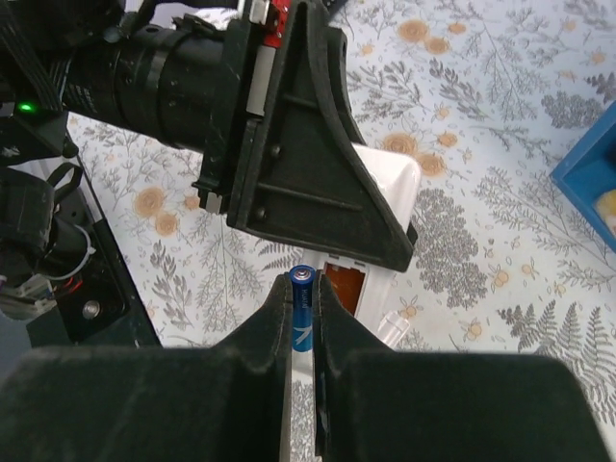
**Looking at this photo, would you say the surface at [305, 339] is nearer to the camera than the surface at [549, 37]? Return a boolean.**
true

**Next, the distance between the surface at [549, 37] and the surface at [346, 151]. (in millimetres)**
462

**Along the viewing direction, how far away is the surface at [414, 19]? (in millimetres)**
502

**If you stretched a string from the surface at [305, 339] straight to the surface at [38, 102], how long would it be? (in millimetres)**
178

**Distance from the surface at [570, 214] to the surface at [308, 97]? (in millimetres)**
347

